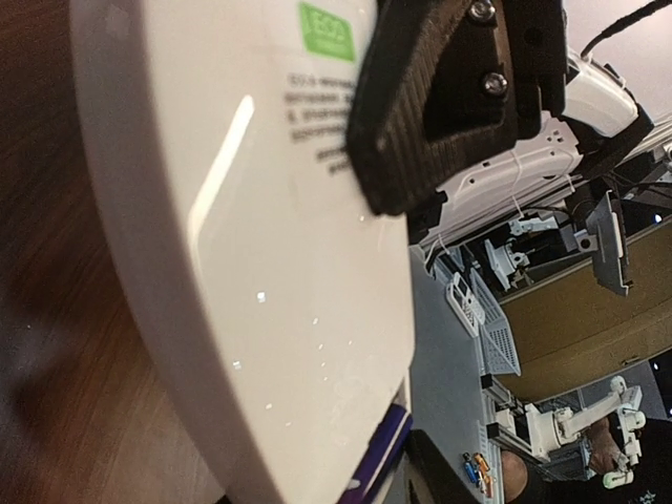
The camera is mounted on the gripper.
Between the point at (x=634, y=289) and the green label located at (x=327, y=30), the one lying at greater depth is the point at (x=634, y=289).
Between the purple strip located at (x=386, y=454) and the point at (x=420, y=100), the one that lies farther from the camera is the purple strip located at (x=386, y=454).
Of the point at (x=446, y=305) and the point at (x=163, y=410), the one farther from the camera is the point at (x=446, y=305).
